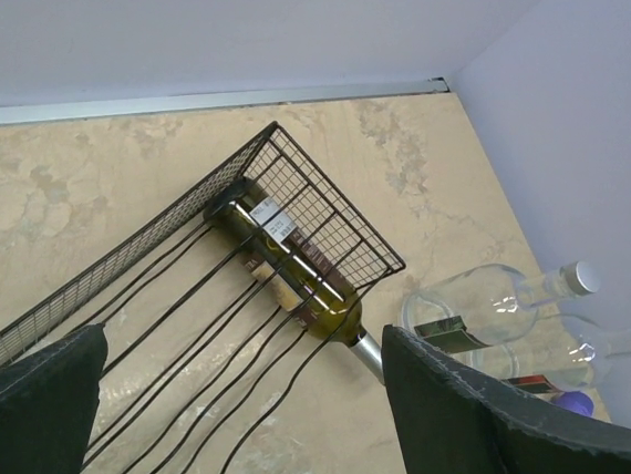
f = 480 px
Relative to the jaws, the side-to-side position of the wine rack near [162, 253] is 111 mm to the left.
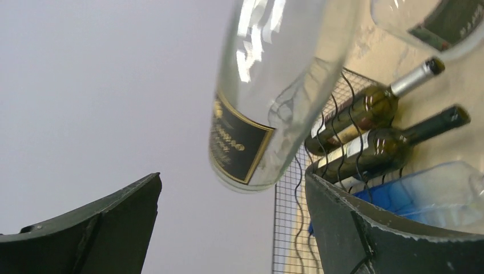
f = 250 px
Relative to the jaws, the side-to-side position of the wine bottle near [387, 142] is 223 mm to the right.
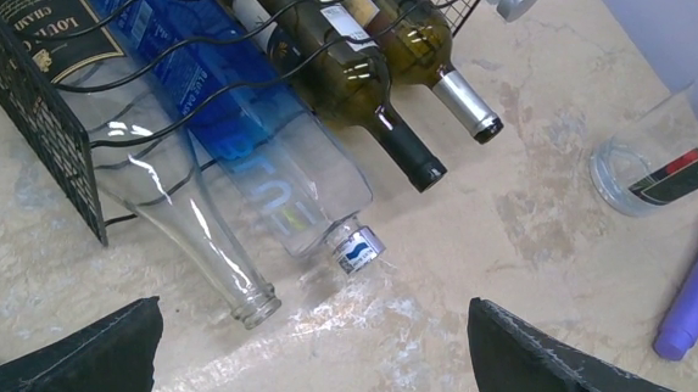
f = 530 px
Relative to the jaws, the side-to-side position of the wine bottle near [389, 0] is 51 mm to the right.
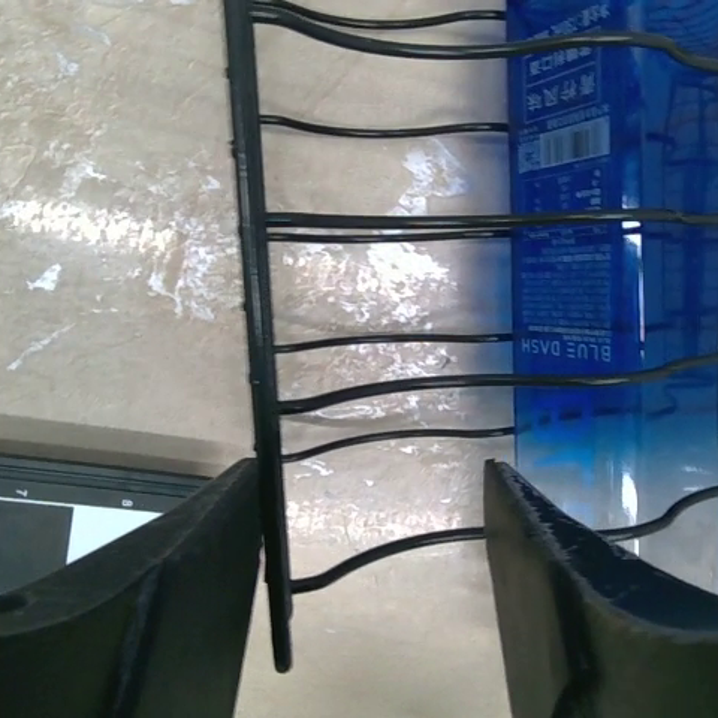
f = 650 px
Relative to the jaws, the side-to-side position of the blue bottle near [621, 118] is 75 mm to the right.
